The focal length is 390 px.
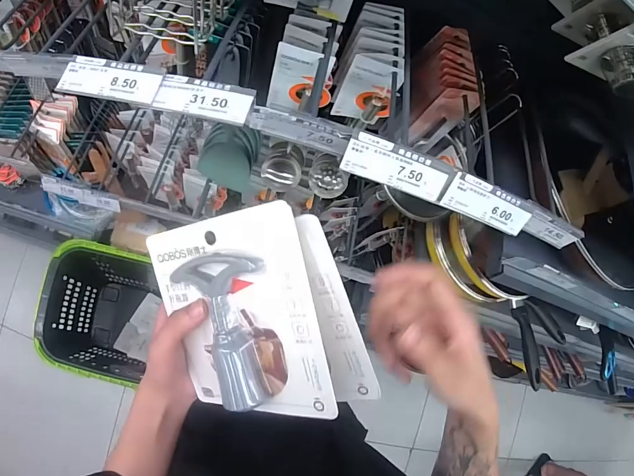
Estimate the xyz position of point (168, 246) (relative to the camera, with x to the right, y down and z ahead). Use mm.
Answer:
(-122, 7, 309)

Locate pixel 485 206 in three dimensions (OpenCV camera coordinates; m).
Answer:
(0.171, -0.034, 0.373)

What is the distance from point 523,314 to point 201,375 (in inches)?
24.97

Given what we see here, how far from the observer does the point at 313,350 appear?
0.874 feet

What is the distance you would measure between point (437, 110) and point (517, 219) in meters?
0.206

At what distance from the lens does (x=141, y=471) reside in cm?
33.0

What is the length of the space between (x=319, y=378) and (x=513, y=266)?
0.372m

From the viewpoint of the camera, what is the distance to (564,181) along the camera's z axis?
1.713 feet

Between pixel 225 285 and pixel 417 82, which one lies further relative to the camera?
pixel 417 82

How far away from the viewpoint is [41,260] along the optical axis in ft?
3.914

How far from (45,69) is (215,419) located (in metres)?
0.440

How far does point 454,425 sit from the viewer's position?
334 millimetres

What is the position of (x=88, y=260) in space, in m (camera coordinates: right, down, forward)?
(-0.749, 0.065, 1.136)

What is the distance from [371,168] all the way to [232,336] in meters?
0.191

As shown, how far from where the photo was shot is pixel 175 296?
0.317 metres

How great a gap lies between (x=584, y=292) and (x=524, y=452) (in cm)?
171.2

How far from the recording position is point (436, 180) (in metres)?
0.362

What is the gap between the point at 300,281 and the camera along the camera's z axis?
0.847 ft

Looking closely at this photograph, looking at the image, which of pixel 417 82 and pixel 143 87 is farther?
pixel 417 82

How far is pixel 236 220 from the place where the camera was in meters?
0.273
